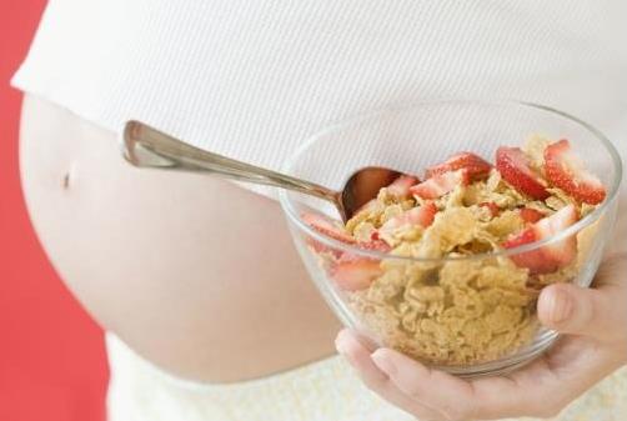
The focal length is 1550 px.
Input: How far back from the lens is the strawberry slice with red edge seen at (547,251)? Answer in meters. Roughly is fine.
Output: approx. 0.64 m
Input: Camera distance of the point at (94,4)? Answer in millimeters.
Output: approx. 846 mm
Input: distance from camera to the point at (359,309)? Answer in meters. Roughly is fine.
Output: approx. 0.68 m
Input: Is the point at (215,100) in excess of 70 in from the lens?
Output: no
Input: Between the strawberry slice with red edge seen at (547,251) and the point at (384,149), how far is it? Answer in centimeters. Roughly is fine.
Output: approx. 14 cm
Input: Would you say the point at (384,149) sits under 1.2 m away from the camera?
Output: yes
